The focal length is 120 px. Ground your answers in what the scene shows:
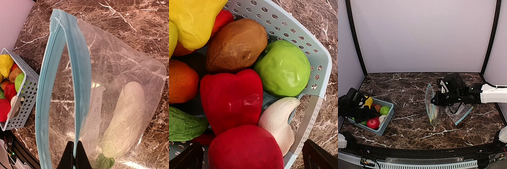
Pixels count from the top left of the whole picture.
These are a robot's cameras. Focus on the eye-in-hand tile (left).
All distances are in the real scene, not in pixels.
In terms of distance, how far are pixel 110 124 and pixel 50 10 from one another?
1.622 feet

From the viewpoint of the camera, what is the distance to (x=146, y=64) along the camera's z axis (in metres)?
0.222

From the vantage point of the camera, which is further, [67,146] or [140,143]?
[140,143]

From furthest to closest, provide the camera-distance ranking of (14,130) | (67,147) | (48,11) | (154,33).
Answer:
(48,11) > (14,130) > (154,33) > (67,147)

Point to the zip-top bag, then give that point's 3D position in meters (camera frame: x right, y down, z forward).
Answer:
(123,70), at (0.082, -0.029, 0.245)

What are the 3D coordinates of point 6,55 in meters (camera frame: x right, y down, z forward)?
(-0.273, -0.104, 0.356)

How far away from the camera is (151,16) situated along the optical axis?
0.762 ft

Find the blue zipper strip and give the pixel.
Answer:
(44, 92)

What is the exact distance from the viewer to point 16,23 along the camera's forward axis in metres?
0.555

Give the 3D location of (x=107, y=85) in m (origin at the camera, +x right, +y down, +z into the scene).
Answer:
(0.049, 0.001, 0.256)

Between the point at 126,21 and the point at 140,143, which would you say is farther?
the point at 126,21

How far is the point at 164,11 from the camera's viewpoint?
216 mm

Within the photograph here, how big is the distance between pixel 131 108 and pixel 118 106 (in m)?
0.027

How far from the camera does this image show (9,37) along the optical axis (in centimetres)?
54.2

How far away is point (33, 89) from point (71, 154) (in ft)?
0.933

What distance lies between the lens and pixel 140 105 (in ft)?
0.694

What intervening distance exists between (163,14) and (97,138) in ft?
1.072

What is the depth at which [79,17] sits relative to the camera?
1.129 feet

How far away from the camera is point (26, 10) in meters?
0.585
